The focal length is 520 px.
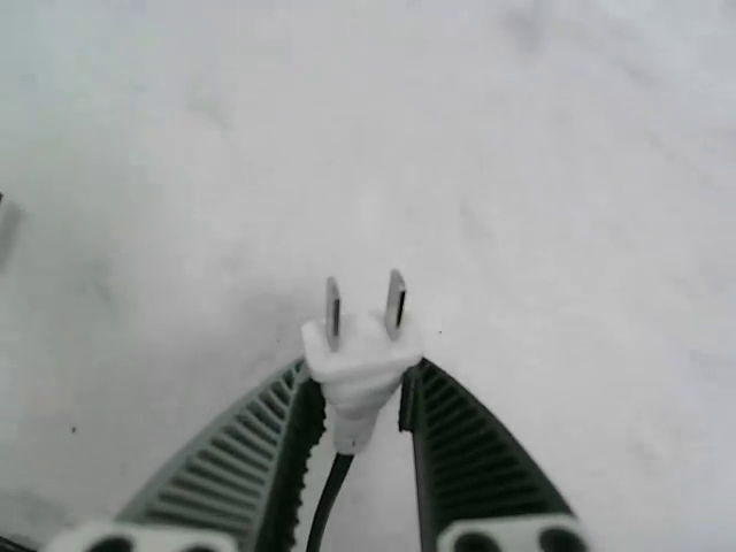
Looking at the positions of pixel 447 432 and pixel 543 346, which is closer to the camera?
pixel 447 432

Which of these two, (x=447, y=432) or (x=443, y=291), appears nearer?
(x=447, y=432)

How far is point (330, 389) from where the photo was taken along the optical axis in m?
0.120

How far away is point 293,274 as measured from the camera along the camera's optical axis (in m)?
0.165

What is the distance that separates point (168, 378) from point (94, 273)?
4.1cm

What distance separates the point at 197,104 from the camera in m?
0.148

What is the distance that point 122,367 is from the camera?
0.562 ft

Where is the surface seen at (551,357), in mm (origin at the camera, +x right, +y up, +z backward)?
(63, -28, -170)

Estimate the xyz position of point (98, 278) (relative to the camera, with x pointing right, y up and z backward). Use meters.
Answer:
(-0.081, -0.002, -0.164)

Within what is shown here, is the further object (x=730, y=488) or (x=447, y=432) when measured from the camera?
(x=730, y=488)

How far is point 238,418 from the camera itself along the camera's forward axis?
10.3cm

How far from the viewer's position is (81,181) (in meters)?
0.155

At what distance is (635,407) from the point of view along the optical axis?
17.2 centimetres

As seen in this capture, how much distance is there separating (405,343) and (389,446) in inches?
2.73

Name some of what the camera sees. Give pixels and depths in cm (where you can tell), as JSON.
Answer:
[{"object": "bare white table", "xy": [552, 171]}, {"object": "white two-prong plug", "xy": [358, 359], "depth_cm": 12.0}]

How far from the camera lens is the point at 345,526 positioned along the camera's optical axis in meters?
0.185

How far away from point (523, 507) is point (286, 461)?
41 millimetres

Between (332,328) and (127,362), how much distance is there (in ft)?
0.279
